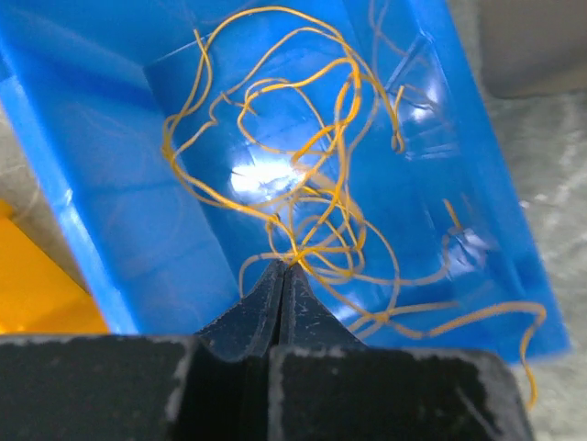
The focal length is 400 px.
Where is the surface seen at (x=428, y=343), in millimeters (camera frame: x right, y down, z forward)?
(77, 69, 221)

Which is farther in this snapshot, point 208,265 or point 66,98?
point 208,265

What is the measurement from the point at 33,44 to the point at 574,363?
13.04 inches

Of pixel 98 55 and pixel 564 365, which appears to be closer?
pixel 98 55

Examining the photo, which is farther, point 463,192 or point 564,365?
point 564,365

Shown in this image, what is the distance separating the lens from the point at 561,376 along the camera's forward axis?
0.799 feet

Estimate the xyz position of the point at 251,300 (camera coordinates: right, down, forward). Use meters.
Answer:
(-0.011, 0.021, 0.102)

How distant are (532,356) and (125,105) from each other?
0.214m

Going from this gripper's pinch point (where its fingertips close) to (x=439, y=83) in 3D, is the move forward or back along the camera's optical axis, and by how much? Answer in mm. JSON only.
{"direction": "back", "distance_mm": 24}

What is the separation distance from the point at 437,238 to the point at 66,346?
0.225 m

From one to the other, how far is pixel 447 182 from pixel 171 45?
0.170 metres

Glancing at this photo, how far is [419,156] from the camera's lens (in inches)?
7.91

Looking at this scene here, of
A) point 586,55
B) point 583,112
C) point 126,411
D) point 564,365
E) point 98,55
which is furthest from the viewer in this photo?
point 564,365

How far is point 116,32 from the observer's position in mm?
189

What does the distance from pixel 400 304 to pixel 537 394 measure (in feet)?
0.356

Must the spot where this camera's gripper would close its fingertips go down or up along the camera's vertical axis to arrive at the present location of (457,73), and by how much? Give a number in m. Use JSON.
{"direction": "up", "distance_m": 0.064}

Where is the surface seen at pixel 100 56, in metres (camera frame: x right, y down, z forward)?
(-0.095, -0.081, 0.196)

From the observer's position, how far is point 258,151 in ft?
0.791

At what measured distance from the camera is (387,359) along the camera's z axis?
0.033 metres

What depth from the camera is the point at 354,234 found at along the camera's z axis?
0.790 feet

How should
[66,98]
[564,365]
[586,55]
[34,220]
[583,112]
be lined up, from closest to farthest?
[586,55], [66,98], [583,112], [564,365], [34,220]

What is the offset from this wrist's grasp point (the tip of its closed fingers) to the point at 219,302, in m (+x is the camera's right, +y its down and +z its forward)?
(-0.039, 0.027, 0.071)

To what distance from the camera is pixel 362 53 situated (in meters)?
0.225

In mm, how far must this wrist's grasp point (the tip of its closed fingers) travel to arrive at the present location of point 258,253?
102

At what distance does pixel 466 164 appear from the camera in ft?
0.422

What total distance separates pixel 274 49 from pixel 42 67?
0.122 meters

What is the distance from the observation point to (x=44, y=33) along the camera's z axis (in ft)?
0.525
